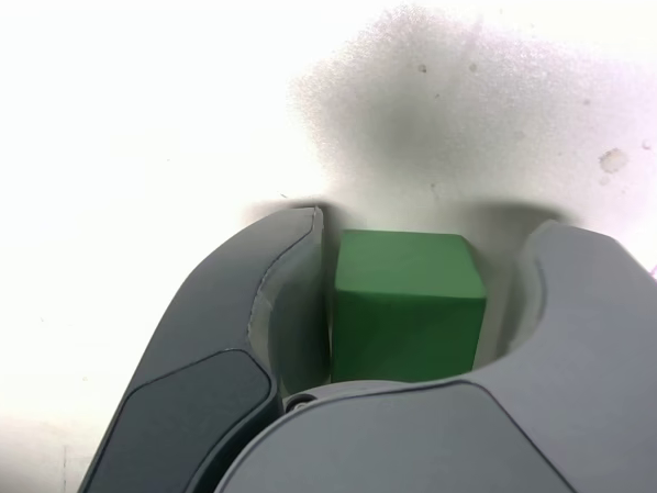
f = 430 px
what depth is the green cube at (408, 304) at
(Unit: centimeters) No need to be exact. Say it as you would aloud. eleven centimetres
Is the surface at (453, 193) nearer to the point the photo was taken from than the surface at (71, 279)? yes
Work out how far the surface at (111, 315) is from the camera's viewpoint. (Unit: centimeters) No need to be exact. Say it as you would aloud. seventeen centimetres
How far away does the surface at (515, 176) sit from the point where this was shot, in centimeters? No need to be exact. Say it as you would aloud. thirteen centimetres
